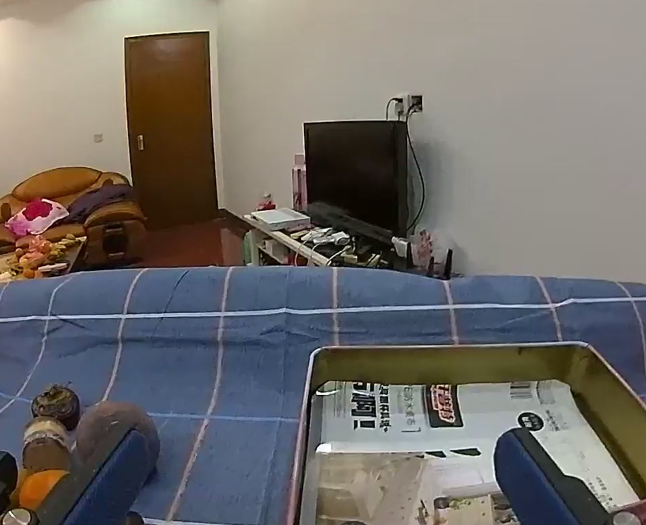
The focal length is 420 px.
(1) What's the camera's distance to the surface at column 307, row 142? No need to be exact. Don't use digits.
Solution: seven feet
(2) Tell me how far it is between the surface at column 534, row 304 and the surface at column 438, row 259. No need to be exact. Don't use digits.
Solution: four feet
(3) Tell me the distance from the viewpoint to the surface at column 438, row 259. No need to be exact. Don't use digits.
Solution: five feet
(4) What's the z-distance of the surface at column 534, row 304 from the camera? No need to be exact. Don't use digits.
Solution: one foot
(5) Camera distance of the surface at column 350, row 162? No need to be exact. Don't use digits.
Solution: six feet
